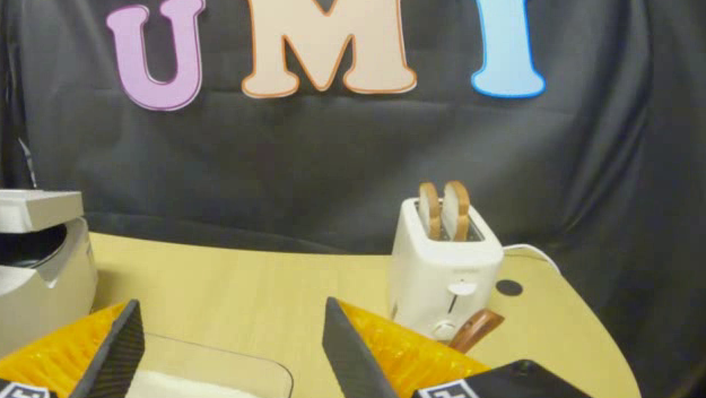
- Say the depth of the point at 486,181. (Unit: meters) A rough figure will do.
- 0.79 meters.
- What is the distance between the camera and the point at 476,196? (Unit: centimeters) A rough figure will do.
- 80 centimeters.
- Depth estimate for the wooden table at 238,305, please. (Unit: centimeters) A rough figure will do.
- 54 centimeters.
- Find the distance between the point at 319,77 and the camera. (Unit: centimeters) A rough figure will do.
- 72 centimeters.
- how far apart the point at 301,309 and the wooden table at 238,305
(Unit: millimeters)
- 100 millimeters.
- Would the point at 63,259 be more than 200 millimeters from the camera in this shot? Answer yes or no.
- Yes.
